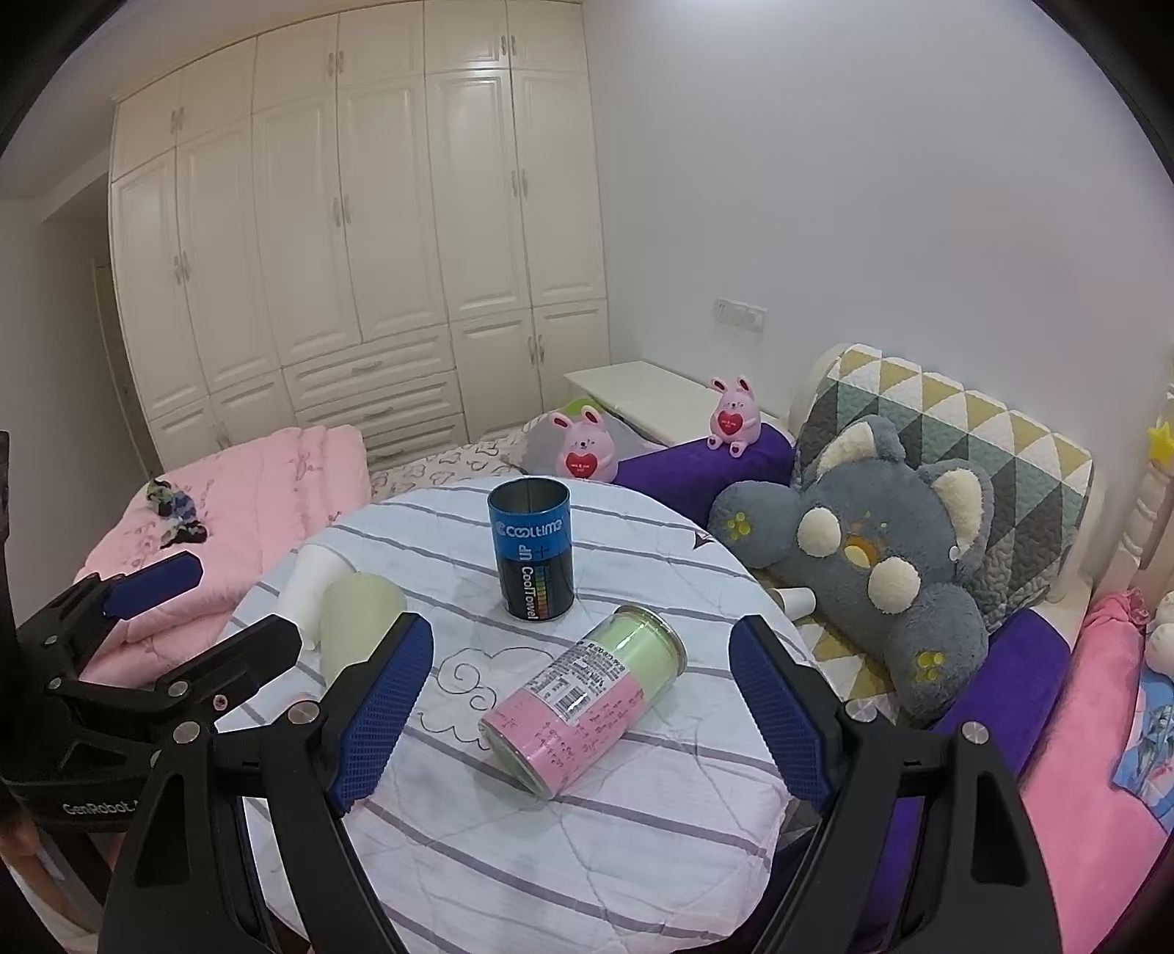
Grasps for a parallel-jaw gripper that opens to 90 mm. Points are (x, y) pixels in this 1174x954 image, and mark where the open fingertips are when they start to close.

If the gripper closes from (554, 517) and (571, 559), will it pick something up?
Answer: Yes

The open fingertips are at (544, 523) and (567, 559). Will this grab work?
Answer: Yes

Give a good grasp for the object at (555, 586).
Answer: [[481, 536], [575, 547]]

